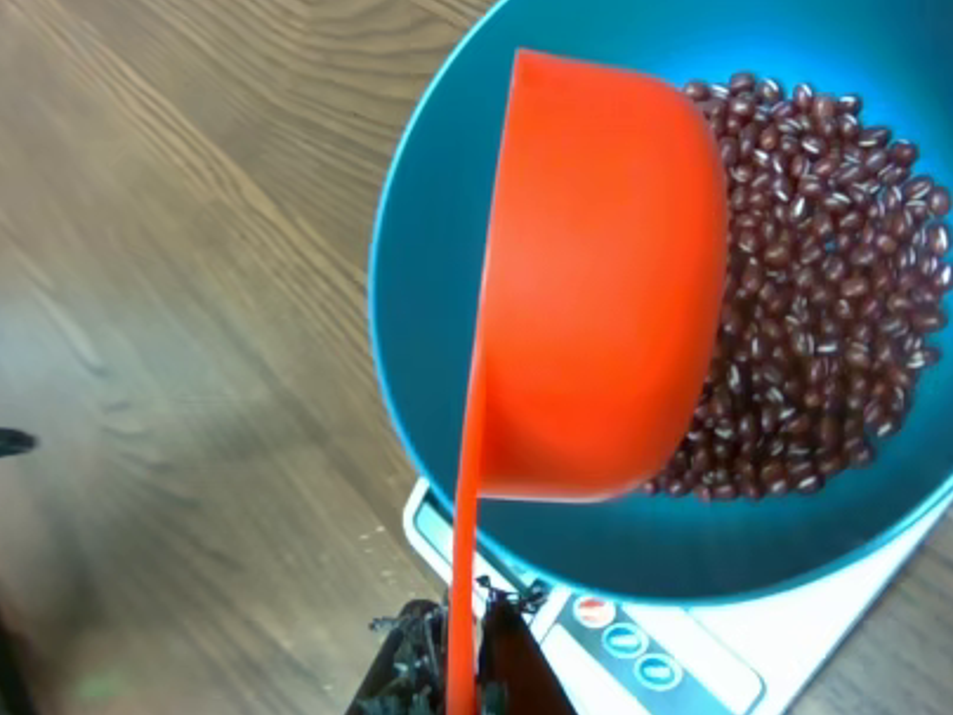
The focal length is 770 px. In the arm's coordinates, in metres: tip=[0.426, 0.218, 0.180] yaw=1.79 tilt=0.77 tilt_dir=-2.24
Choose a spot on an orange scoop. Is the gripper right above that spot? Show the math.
Orange scoop: at (605, 272)
Where the gripper would land: (700, 565)
Offset right in the picture ~ 0.014 m (measured in the arm's xy plane; from this camera angle, the point appears left of the landing spot)
Offset up in the picture ~ 0.047 m
Picture right, in the arm's axes = (cos(yaw), sin(yaw)) = (cos(1.79), sin(1.79)) = (-0.217, 0.976)
Picture up, in the arm's axes = (-sin(yaw), cos(yaw)) = (-0.976, -0.217)
Move = offset right * picture right + offset up * picture up = 0.014 * (-0.217, 0.976) + 0.047 * (-0.976, -0.217) = (-0.049, 0.003) m
Goal = tip + move = (0.426, 0.218) + (-0.049, 0.003) = (0.377, 0.221) m
Distance to move = sqrt((-0.049)**2 + 0.003**2) = 0.049 m
Lined up (within 0.02 m)? 0.049 >= 0.02, so no
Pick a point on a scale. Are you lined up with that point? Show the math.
Scale: at (682, 676)
Where the gripper would land: (700, 565)
Offset right in the picture ~ -0.027 m
Offset up in the picture ~ -0.043 m
Picture right, in the arm's axes = (cos(yaw), sin(yaw)) = (cos(1.79), sin(1.79)) = (-0.217, 0.976)
Picture up, in the arm's axes = (-sin(yaw), cos(yaw)) = (-0.976, -0.217)
Move = offset right * picture right + offset up * picture up = -0.027 * (-0.217, 0.976) + (-0.043) * (-0.976, -0.217) = (0.048, -0.017) m
Goal = tip + move = (0.426, 0.218) + (0.048, -0.017) = (0.474, 0.201) m
Distance to move = sqrt(0.048**2 + (-0.017)**2) = 0.051 m
Lined up (within 0.02 m)? 0.051 >= 0.02, so no
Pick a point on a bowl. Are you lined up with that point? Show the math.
Bowl: at (881, 22)
Where the gripper would land: (700, 565)
Offset right in the picture ~ 0.045 m
Offset up in the picture ~ 0.124 m
Picture right, in the arm's axes = (cos(yaw), sin(yaw)) = (cos(1.79), sin(1.79)) = (-0.217, 0.976)
Picture up, in the arm's axes = (-sin(yaw), cos(yaw)) = (-0.976, -0.217)
Move = offset right * picture right + offset up * picture up = 0.045 * (-0.217, 0.976) + 0.124 * (-0.976, -0.217) = (-0.131, 0.017) m
Goal = tip + move = (0.426, 0.218) + (-0.131, 0.017) = (0.295, 0.235) m
Distance to move = sqrt((-0.131)**2 + 0.017**2) = 0.132 m
Lined up (within 0.02 m)? 0.132 >= 0.02, so no
